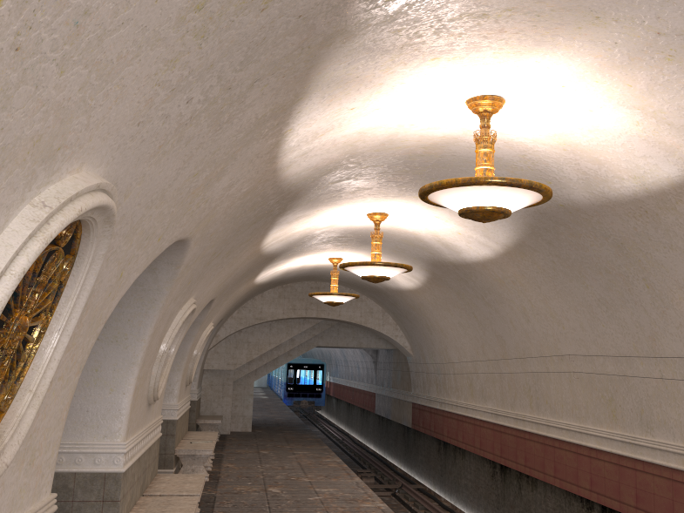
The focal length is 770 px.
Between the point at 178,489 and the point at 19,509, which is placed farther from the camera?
the point at 178,489

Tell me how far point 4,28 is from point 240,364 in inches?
752

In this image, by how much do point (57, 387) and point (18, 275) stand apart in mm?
1761

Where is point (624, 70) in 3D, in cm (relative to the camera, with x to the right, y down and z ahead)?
(188, -123, 502)

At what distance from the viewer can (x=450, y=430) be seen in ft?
55.5

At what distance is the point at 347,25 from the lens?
150 inches

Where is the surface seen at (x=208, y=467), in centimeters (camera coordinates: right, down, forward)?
(-237, 376, 1407)

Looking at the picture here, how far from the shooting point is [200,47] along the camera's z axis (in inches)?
113

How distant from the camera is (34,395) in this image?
3.24 meters

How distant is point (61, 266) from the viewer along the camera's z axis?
3.06 metres

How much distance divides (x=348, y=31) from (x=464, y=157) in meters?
3.79

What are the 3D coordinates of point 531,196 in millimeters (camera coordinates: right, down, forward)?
(1380, -439, 5569)

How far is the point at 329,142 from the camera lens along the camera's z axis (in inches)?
246

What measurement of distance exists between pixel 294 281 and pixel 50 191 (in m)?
17.2

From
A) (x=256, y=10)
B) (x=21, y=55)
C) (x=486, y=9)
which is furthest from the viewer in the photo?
(x=486, y=9)

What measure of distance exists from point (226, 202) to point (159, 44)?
3421mm

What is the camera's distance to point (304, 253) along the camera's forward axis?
14.1 meters

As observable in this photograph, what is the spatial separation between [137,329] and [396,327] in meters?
13.7

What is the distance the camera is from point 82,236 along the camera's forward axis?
312cm

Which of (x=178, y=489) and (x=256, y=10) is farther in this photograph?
(x=178, y=489)

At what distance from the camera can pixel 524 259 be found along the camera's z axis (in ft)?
33.0

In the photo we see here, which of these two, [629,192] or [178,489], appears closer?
[629,192]

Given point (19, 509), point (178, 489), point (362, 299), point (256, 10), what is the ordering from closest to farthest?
point (256, 10)
point (19, 509)
point (178, 489)
point (362, 299)
